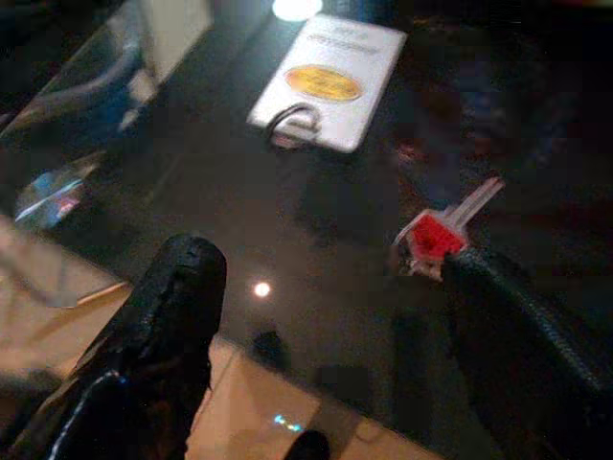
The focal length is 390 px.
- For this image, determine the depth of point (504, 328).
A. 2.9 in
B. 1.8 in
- A.
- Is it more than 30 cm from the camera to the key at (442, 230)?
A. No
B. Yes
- A.
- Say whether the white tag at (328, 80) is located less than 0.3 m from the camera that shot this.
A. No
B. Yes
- B.
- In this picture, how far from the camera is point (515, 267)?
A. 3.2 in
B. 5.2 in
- A.
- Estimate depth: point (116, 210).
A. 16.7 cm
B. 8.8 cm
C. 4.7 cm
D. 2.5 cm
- A.
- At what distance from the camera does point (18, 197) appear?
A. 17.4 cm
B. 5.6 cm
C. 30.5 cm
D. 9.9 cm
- A.
